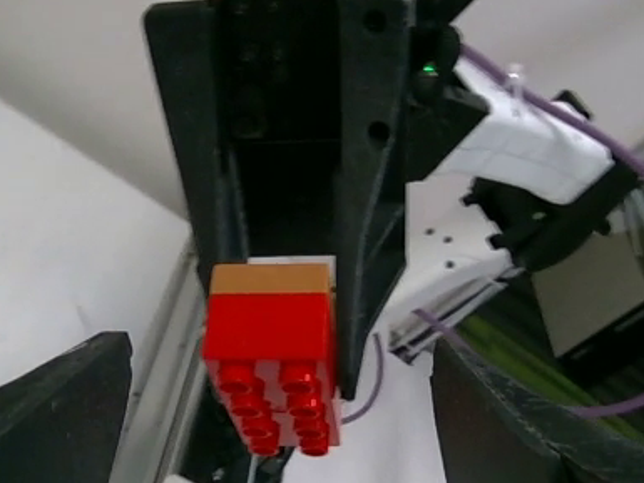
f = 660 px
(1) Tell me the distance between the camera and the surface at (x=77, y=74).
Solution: 31.4 inches
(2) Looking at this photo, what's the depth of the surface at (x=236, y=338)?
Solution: 6.7 inches
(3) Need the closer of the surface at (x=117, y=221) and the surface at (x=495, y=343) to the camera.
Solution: the surface at (x=117, y=221)
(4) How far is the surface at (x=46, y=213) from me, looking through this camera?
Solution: 27.8 inches
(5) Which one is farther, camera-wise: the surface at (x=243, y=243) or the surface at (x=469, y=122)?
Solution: the surface at (x=469, y=122)
